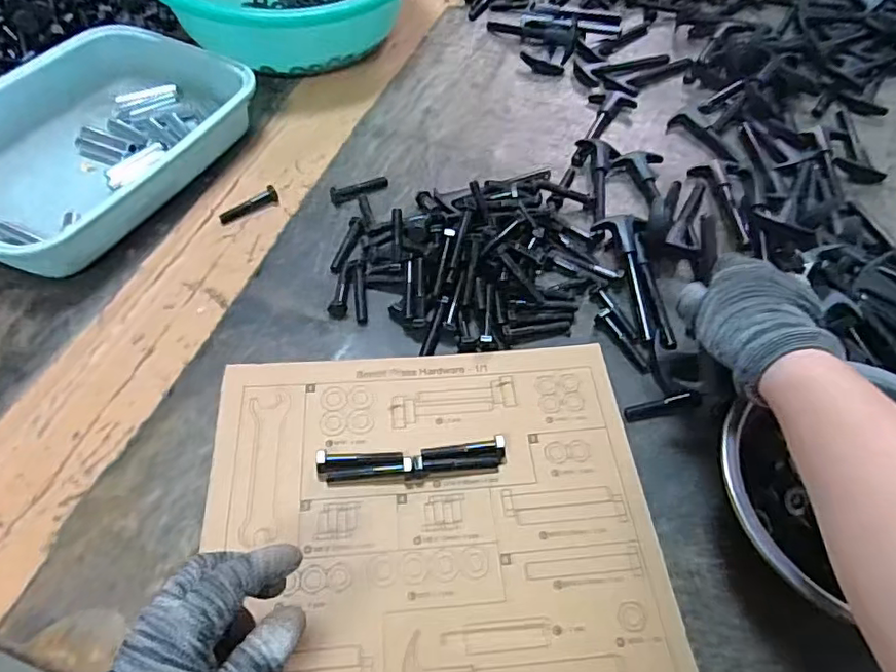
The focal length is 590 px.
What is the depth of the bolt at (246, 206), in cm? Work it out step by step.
Edges: (218, 217), (277, 192)
True size ≈ 6.3 cm
Size in the image = √((277 - 218)² + (217 - 192)²) = 64 px
Distance = focal length · true size / size in the image = 590 · 6.3 / 64 = 58.1 cm
